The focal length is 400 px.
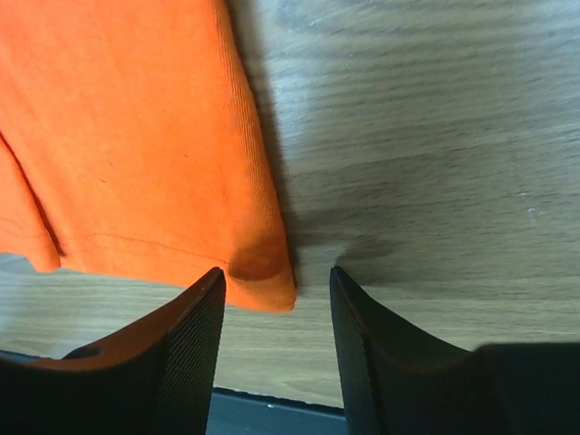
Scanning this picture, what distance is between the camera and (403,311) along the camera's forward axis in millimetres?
149

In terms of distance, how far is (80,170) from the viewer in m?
0.166

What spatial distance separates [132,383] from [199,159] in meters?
0.085

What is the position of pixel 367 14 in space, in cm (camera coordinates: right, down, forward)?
(1.8, -4.7, 9.2)

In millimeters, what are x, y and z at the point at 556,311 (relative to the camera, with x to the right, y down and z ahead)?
(84, 30, 124)

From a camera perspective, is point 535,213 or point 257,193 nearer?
point 535,213

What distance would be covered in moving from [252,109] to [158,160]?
0.046m

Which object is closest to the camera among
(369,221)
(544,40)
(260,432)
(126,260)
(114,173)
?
(544,40)

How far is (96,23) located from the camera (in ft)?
0.393

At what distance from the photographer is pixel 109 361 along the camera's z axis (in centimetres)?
6.6

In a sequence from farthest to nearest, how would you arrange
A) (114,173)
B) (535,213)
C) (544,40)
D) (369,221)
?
(114,173) > (369,221) > (535,213) > (544,40)

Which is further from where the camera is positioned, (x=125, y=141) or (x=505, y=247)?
(x=125, y=141)

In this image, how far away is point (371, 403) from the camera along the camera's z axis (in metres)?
0.072

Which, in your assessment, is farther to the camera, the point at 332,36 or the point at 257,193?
the point at 257,193

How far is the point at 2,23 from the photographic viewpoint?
0.133m

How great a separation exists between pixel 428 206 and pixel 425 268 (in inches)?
0.99

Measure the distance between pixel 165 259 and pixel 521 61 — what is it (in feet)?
0.484

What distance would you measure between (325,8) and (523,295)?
0.103 m

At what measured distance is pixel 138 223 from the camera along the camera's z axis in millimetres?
170

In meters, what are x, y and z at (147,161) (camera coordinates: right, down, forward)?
(-0.052, -0.020, 0.146)

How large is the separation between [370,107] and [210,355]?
0.278 ft

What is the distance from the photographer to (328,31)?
98mm

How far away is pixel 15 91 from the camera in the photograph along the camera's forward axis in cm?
15.1
